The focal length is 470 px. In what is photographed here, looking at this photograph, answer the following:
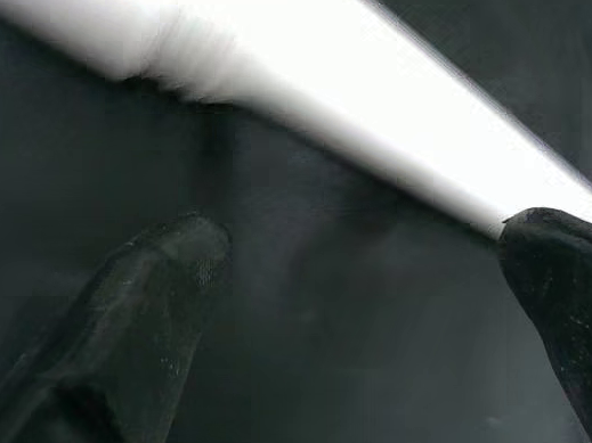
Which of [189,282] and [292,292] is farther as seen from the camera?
[292,292]

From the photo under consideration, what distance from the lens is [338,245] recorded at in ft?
0.44

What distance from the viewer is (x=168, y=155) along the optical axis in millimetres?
109

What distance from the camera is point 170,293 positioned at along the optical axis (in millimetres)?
73

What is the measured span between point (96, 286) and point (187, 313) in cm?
1.6

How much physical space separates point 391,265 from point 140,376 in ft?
0.28

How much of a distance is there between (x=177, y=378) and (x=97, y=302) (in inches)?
0.83

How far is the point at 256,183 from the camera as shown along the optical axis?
0.12 meters

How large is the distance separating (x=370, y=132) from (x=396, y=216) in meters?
0.03

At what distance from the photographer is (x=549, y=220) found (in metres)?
0.09

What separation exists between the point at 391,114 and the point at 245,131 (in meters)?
0.04

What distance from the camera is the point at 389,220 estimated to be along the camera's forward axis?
0.460 feet

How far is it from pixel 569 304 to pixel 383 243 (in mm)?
68

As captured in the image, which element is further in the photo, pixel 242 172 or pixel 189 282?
pixel 242 172

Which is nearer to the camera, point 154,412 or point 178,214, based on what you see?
point 154,412

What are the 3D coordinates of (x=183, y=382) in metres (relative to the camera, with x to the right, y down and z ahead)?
(-0.019, 0.028, 0.082)

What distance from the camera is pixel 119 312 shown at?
65 mm

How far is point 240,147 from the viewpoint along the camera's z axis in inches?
4.76

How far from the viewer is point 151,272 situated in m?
0.07

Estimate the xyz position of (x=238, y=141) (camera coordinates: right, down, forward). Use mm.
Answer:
(-15, -20, 120)

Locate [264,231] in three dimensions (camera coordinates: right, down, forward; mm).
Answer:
(-8, 3, 125)
